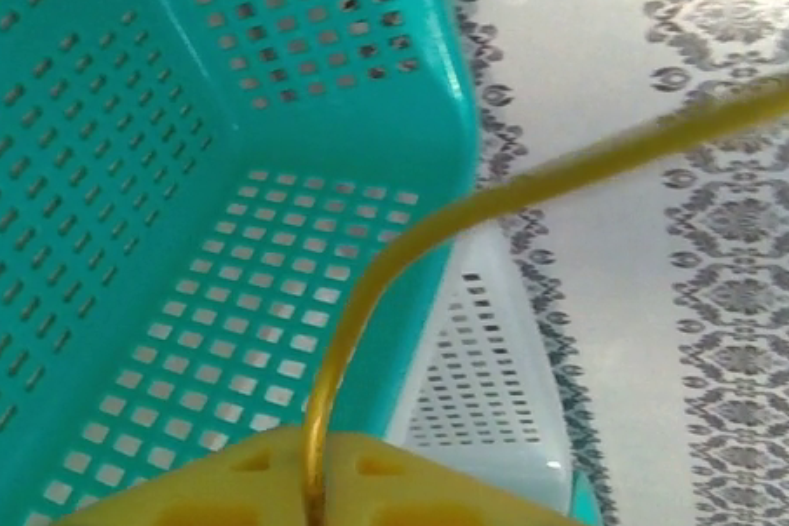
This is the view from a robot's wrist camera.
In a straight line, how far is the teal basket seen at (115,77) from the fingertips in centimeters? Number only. 19.6
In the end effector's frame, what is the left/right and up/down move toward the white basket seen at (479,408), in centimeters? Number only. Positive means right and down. (9.9, 21.3)
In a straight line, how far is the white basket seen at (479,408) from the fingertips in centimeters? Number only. 34.2
